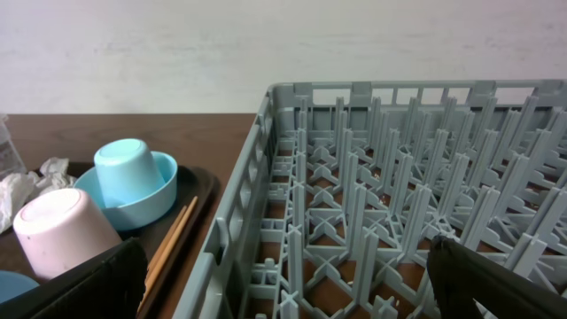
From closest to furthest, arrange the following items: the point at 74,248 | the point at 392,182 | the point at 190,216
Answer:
the point at 74,248, the point at 190,216, the point at 392,182

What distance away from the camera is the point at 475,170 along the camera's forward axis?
0.349 metres

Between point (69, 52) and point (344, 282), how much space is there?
0.668m

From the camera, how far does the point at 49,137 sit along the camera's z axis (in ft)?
1.831

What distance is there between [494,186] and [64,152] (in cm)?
66.3

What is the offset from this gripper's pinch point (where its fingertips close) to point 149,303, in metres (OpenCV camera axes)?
(-0.115, 0.092, 0.155)

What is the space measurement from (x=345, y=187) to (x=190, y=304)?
20.5 centimetres

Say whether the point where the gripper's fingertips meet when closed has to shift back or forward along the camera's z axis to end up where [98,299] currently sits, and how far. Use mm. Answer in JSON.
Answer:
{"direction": "back", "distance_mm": 22}

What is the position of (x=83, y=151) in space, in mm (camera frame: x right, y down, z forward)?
(-347, -11, 502)

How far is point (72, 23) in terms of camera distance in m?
0.546

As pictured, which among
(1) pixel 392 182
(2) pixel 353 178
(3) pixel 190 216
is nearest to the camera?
(2) pixel 353 178

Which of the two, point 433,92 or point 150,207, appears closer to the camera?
point 150,207

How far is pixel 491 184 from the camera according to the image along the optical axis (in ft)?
1.181

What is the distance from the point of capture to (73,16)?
0.539 m

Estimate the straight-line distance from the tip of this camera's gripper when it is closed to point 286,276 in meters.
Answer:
0.191

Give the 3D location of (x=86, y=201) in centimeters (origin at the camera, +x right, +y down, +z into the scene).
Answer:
(-17.2, 3.8, 25.2)

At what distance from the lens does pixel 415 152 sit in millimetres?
412

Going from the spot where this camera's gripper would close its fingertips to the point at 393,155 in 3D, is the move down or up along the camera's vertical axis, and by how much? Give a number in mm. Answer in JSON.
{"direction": "up", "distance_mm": 38}

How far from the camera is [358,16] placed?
1.602 feet

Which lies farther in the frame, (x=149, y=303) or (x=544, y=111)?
(x=544, y=111)

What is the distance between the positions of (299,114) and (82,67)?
0.476 meters

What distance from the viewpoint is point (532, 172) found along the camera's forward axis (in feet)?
1.183

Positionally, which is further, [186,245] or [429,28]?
[429,28]

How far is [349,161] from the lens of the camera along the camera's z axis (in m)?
0.298

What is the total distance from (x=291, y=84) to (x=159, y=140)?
10.38 inches

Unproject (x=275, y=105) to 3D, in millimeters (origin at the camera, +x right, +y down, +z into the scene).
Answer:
(-8, -81, 446)

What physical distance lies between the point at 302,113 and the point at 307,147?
0.053 m
